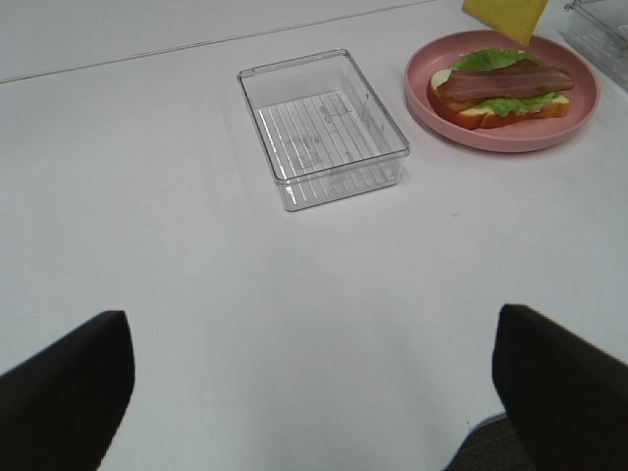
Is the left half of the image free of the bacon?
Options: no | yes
yes
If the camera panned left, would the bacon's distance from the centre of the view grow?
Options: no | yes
yes
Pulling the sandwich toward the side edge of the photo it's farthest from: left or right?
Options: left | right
left
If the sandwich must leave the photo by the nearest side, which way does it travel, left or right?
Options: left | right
right
